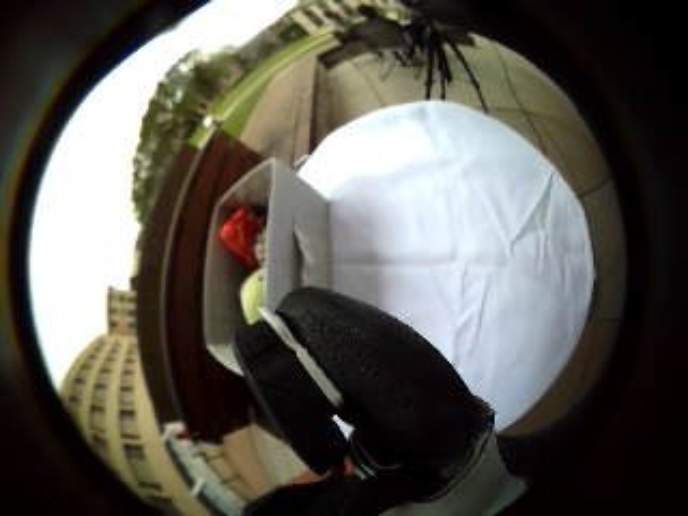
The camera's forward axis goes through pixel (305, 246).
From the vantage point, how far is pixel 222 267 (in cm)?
36.2

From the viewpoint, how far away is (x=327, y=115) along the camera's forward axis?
4.488 feet

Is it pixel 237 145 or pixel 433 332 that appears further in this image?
pixel 237 145

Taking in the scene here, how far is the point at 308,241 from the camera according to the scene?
0.24 m

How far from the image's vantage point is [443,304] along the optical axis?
178 mm

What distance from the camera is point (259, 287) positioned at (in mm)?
297

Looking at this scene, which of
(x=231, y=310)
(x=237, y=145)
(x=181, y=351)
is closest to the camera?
(x=231, y=310)

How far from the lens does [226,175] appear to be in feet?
3.81

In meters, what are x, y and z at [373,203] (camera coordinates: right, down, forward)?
(0.121, -0.079, 0.282)

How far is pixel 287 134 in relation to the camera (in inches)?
49.62

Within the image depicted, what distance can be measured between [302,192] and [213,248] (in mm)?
245

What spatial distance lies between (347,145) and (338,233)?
219mm

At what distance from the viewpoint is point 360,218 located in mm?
292

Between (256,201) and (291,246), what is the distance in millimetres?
201

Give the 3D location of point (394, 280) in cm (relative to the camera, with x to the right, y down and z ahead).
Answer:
(13.5, 5.1, 23.2)

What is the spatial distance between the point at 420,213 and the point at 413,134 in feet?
0.56

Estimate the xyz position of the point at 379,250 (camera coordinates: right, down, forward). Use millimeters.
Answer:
(120, 6, 257)

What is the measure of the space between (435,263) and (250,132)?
256.7cm

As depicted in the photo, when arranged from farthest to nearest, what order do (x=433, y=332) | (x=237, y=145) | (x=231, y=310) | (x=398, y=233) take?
(x=237, y=145) → (x=231, y=310) → (x=398, y=233) → (x=433, y=332)

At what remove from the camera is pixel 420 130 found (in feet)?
0.78

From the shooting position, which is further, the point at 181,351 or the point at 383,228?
the point at 181,351

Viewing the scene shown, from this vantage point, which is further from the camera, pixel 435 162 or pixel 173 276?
pixel 173 276

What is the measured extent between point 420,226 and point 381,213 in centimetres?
6.9
